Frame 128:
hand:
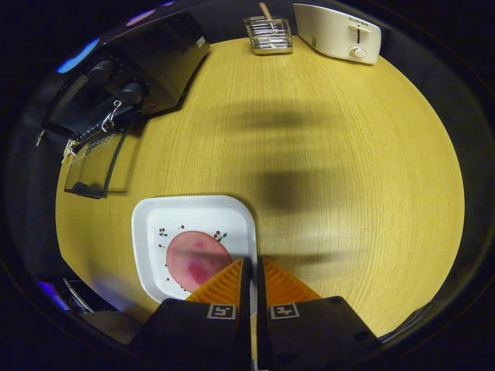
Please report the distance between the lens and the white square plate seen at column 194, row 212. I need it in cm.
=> About 15.8 cm
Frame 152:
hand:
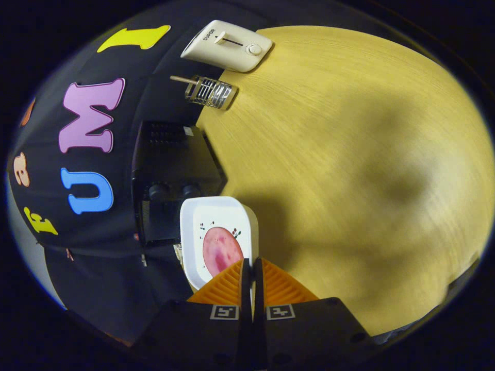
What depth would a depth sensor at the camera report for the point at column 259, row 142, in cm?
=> About 24.6 cm
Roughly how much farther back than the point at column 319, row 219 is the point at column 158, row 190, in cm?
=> About 6.9 cm
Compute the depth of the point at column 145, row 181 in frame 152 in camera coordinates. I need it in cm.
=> About 24.3 cm
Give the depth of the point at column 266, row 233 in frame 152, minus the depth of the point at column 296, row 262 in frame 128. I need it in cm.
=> 11.3 cm
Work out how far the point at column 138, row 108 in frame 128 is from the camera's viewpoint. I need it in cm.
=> About 17.1 cm
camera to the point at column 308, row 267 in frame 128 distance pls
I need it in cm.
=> About 13.1 cm
